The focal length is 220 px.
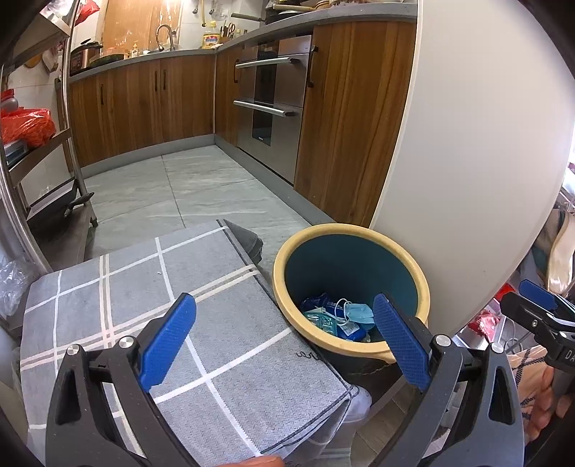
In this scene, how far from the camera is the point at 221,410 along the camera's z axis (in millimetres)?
182

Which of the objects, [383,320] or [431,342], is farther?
[383,320]

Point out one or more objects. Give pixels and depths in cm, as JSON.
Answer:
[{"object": "grey checked mat", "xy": [151, 298], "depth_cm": 28.8}, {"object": "trash bin", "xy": [424, 287], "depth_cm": 30.6}]

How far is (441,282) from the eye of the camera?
34.1 centimetres

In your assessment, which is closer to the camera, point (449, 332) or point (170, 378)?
point (170, 378)

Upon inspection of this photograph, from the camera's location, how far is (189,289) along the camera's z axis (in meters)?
0.313

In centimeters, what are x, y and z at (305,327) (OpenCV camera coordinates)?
(2.5, 11.1, 24.8)

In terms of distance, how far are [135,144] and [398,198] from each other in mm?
1663

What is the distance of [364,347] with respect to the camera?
0.228 m

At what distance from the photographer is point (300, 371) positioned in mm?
230

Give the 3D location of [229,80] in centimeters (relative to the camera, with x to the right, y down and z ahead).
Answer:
(-34.4, -95.9, 109.4)

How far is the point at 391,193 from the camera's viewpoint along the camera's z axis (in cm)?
39.8

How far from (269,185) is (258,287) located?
31.53 inches

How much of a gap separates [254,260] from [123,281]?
344 mm

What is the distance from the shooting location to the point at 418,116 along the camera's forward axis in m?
0.290

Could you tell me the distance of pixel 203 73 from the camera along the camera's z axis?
3.943ft

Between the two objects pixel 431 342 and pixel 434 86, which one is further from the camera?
pixel 434 86

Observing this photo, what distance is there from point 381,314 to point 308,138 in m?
0.718
